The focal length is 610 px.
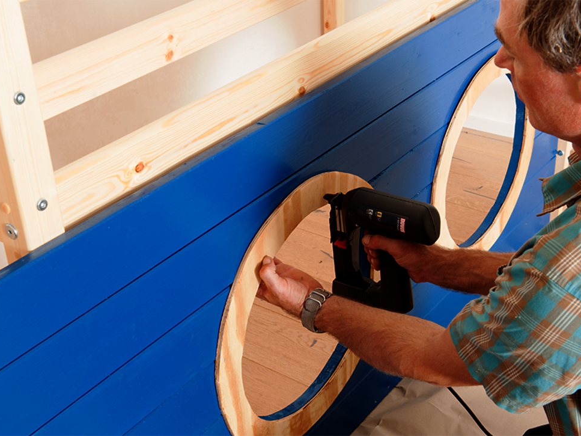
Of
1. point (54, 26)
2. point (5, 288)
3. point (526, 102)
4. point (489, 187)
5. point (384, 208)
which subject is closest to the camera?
point (5, 288)

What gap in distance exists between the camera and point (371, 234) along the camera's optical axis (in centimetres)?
138

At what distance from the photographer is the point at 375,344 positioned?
3.89 ft

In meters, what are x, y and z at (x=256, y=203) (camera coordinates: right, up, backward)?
(-0.07, 0.03, -1.20)

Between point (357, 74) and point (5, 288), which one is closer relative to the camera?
point (5, 288)

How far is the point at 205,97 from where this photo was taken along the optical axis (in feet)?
3.50

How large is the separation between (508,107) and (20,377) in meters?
3.65

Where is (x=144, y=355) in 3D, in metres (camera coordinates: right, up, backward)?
(-0.26, -0.24, -1.06)

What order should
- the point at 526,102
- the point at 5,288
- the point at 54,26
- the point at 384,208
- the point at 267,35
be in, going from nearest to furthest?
the point at 5,288, the point at 526,102, the point at 384,208, the point at 54,26, the point at 267,35

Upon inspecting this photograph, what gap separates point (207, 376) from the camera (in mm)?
1215

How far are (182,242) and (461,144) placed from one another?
3027mm

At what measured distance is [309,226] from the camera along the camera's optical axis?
9.84 feet

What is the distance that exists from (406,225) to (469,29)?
0.74 metres

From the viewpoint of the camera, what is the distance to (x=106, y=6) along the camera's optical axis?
7.07ft

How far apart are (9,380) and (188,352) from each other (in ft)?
1.23

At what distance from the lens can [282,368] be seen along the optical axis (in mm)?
2258

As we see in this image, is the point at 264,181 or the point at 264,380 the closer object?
the point at 264,181

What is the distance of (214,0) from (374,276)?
34.1 inches

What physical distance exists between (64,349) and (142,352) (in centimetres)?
18

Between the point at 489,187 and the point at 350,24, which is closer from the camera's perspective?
the point at 350,24

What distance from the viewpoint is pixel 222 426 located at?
1296mm

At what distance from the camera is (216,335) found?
3.97ft

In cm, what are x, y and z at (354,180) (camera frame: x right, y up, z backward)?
(15, 9, -145)
